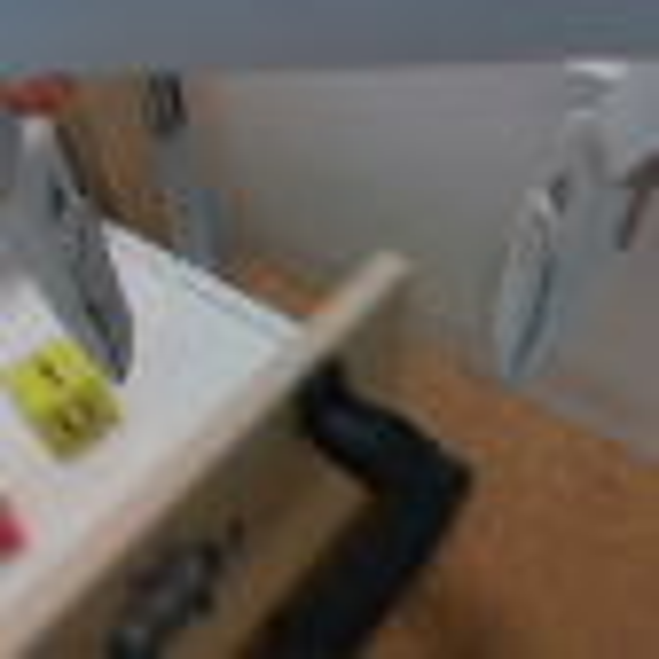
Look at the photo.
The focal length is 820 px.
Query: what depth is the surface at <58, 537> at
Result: about 34.9 centimetres
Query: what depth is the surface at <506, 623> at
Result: about 43.7 centimetres
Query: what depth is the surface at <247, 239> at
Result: about 62.1 centimetres
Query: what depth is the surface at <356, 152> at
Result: about 49.0 centimetres
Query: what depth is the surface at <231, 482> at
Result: about 33.0 centimetres
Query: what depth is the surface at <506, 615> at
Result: about 44.0 centimetres
